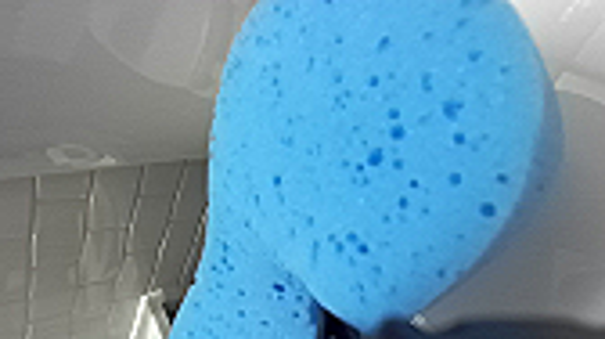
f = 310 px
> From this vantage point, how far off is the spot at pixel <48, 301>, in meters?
0.631 meters.
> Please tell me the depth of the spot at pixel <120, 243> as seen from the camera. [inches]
25.6 inches.
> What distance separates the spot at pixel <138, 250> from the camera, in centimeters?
69.0 centimeters.
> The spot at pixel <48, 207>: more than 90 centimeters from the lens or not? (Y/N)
N.
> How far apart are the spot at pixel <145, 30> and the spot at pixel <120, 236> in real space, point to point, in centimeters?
48.0 centimeters.
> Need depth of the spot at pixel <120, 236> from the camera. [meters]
0.641 meters.
